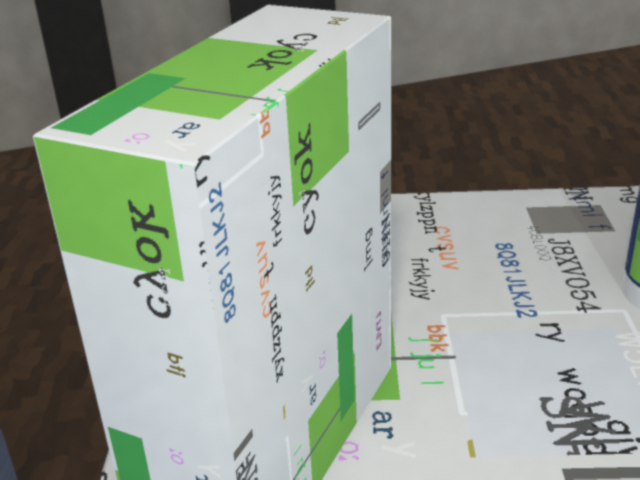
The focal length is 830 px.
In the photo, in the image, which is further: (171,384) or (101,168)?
(171,384)

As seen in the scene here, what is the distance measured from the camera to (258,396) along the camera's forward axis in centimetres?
32.4

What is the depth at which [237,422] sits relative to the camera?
31.2 centimetres

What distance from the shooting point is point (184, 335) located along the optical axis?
11.49 inches

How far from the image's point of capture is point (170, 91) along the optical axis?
30.4 cm

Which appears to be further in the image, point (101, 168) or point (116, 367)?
point (116, 367)

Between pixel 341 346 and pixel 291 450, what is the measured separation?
0.058 m

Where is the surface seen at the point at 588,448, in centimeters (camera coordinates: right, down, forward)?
(13.7, 10.6, 42.1)

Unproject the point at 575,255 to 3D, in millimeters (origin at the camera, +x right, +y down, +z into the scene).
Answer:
(178, 11, 575)

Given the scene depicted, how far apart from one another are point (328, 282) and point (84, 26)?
1944 millimetres

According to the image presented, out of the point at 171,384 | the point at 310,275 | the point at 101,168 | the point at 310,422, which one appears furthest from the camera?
the point at 310,422

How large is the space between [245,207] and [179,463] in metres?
0.116

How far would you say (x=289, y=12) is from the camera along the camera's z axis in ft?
1.264

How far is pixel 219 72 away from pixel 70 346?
56.86 inches

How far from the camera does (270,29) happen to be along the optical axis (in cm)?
36.4

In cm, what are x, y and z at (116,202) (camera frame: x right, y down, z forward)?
(-6.7, -1.2, 27.4)

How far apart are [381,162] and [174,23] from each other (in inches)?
87.08

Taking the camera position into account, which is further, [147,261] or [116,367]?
[116,367]

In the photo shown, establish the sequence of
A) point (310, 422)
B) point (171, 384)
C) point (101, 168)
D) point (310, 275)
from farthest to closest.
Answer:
point (310, 422) → point (310, 275) → point (171, 384) → point (101, 168)

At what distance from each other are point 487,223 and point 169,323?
37.4 cm

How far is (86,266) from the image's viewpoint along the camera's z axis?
297 millimetres

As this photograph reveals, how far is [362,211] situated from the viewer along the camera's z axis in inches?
15.31

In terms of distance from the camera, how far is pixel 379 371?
1.515 feet
